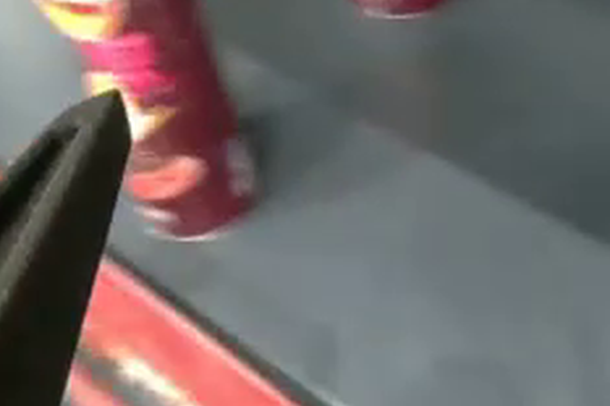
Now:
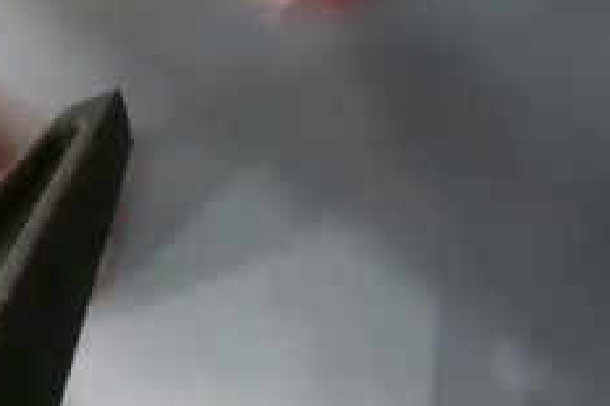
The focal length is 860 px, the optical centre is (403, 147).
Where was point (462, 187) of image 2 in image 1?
[511, 96]
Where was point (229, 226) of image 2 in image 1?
[335, 127]
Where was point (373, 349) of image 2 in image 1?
[449, 202]
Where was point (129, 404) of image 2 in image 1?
[266, 243]
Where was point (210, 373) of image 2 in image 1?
[326, 221]
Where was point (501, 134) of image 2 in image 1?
[539, 62]
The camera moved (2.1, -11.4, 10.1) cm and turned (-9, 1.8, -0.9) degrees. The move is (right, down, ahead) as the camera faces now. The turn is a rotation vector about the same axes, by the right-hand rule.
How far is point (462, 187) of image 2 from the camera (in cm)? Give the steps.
In image 1: (511, 96)
Lens distortion: small
With the camera's turn undone = (511, 96) rotated by (9, -1.8, 0.9) degrees = (488, -40)
Shift in y = -40 - 187 = -227 px
Pixels from centre = -40 - 147 = -187 px
Depth = (focal length · move down - pixels from centre · move ahead) / shift = (860 · (-11.4) - (-187) · 10.1) / (-227) = (-9804 - (-1888.7)) / (-227) = -7915.3 / (-227) = 34.9 cm
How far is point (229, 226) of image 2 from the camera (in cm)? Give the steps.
In image 1: (335, 127)
Lens distortion: small
With the camera's turn undone = (335, 127) rotated by (9, -1.8, 0.9) degrees = (308, -11)
Shift in y = -11 - 226 = -237 px
Pixels from centre = -11 - 147 = -158 px
Depth = (focal length · move down - pixels from centre · move ahead) / shift = (860 · (-11.4) - (-158) · 10.1) / (-237) = (-9804 - (-1595.8)) / (-237) = -8208.2 / (-237) = 34.6 cm
